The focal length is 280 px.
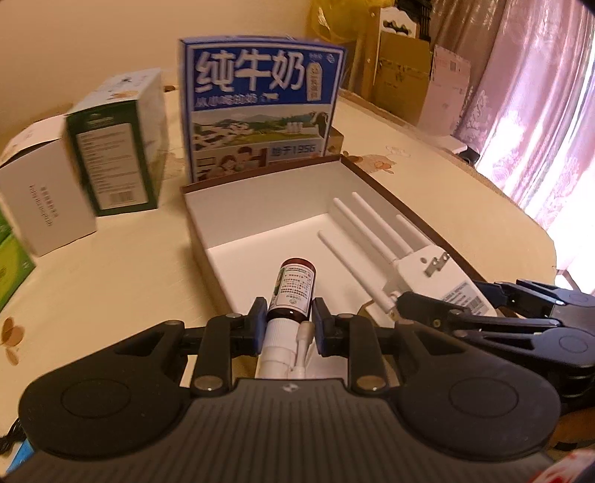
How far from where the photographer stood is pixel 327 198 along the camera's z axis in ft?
1.496

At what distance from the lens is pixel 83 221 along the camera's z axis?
0.365 metres

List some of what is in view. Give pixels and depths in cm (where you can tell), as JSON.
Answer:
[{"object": "small brown spray bottle", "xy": [292, 288], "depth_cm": 15.0}, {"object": "green-and-white box", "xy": [119, 137], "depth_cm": 33.9}, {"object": "open brown box", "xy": [260, 219], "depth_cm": 40.9}, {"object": "white box", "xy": [41, 193]}, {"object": "blue milk carton box", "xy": [260, 100], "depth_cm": 33.9}, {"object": "repeater", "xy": [427, 267], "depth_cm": 17.8}]

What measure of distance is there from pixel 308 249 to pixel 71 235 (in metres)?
0.397

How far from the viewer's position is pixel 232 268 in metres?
0.377

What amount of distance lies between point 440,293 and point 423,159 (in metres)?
0.681

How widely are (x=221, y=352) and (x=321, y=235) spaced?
374 mm

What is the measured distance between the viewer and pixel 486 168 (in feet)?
4.394

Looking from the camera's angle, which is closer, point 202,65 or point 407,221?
point 202,65

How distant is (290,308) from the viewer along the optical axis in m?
0.138

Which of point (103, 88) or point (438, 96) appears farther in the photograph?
point (438, 96)

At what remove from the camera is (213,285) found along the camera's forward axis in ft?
0.871

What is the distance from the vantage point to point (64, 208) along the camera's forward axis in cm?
32.7

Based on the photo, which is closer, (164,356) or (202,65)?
(164,356)

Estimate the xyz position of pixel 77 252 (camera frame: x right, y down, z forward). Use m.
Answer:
(-0.346, 0.027, 0.355)

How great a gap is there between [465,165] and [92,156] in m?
0.984

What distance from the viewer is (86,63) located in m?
0.641

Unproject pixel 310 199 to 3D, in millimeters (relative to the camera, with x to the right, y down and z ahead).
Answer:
(33, -58, 438)
